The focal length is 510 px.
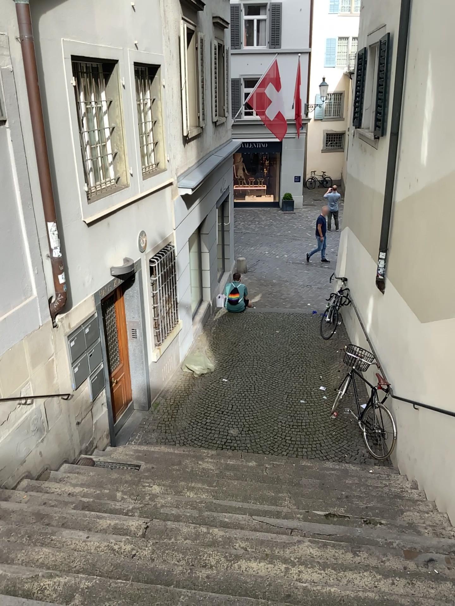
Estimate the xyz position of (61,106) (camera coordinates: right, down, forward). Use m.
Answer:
(-1.47, -1.70, 4.52)

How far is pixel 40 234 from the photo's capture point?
4.28 m

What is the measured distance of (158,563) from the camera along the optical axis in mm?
2834

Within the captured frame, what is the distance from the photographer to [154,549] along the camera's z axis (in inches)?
119

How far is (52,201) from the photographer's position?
441 cm

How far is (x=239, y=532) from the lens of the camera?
341 cm

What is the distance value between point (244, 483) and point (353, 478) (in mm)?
1112

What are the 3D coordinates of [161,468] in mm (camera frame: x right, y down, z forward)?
(-639, 1686, 4938)

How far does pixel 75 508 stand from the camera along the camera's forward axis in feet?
12.2

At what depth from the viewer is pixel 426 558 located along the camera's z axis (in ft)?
10.4

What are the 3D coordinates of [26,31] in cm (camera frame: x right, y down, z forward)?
(-154, -205, 389)

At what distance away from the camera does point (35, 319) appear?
14.4 ft

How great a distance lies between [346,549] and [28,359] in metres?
2.89

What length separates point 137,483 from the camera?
4.47m

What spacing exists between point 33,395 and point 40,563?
1861mm
